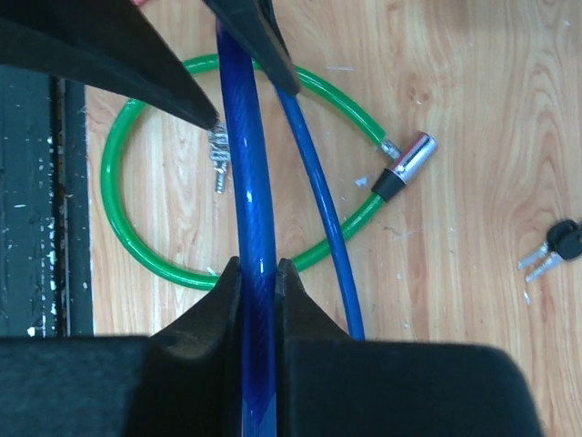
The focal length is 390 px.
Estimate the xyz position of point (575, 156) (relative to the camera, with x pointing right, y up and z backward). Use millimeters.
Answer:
(227, 50, -315)

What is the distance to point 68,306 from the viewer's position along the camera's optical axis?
12.69 inches

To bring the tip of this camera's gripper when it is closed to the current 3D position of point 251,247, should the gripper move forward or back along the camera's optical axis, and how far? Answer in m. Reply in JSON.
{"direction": "back", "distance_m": 0.027}

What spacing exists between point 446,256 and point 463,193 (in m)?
0.052

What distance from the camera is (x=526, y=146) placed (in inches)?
12.42

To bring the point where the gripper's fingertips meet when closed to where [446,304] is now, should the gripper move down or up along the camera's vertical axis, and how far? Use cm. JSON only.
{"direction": "down", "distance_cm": 5.0}

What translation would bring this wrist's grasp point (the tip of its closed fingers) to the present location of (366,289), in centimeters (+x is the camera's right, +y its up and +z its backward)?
(6.9, -3.8, -16.6)

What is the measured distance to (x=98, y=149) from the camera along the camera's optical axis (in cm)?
31.9

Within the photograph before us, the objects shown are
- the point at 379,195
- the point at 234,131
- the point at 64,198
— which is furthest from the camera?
the point at 64,198

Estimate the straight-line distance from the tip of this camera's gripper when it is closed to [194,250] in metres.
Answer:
0.182

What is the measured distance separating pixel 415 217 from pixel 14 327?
34.2 centimetres

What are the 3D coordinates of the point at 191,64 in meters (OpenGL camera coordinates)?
(-0.079, 0.122, -0.306)

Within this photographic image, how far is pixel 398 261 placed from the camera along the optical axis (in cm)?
31.5

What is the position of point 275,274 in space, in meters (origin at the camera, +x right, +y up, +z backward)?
(-0.005, -0.017, -0.123)

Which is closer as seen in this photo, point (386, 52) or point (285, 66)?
point (285, 66)

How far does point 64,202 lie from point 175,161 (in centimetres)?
10.2

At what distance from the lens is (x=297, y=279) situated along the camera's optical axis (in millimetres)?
116

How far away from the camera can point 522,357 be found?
1.029 feet

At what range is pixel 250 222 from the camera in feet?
0.403

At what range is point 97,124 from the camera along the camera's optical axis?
319mm

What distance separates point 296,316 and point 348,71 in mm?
273

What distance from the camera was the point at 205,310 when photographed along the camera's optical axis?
3.61 inches

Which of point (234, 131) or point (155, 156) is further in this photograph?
point (155, 156)

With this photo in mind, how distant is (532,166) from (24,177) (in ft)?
1.365

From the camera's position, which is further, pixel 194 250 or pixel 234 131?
pixel 194 250

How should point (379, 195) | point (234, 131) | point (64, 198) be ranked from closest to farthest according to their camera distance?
point (234, 131) < point (379, 195) < point (64, 198)

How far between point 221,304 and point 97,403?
0.067m
